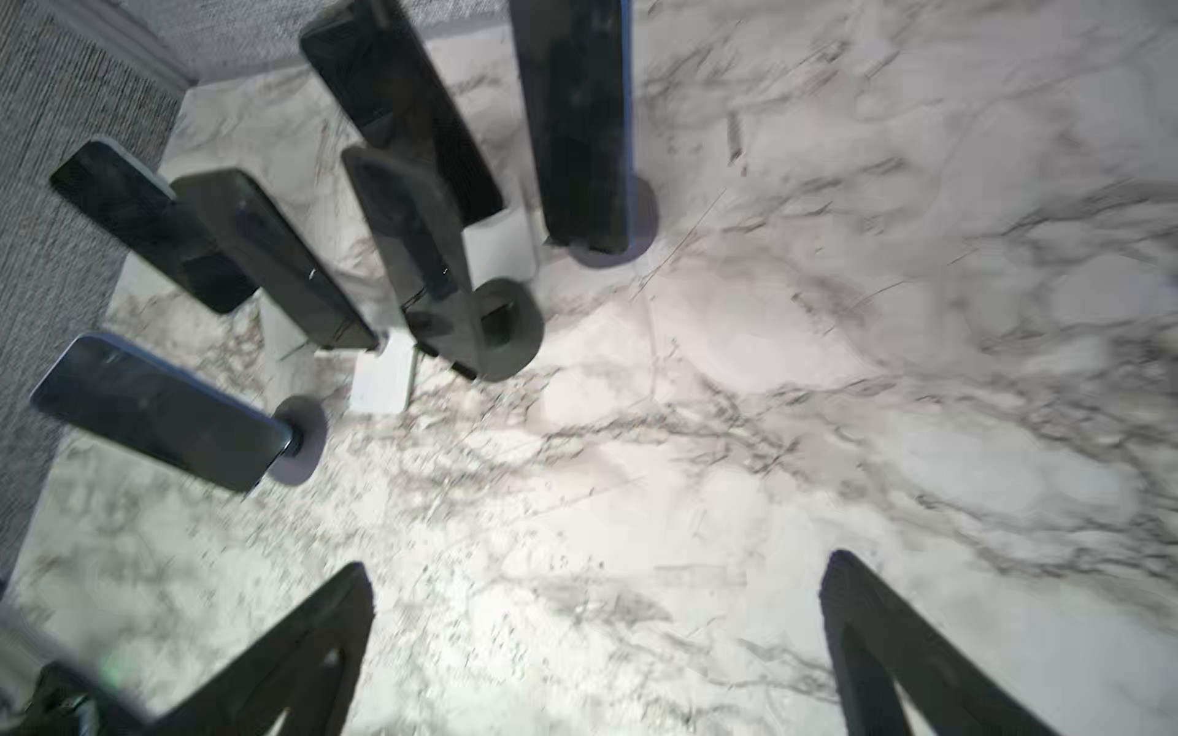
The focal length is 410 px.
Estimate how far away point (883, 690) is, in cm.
7.7
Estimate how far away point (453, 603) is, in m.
0.324
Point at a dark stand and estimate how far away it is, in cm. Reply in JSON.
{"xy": [476, 315], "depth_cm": 25.2}
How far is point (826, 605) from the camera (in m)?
0.089
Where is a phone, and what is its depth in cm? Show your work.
Pixel: (108, 387)
Endpoints: (148, 455), (183, 371)
Apparent size = √((183 − 148)² + (455 − 371)²) = 91 px
Physical size ≈ 7.1 cm
Distance = focal length × physical size / apparent size = 410 × 7.1 / 91 = 32.0 cm
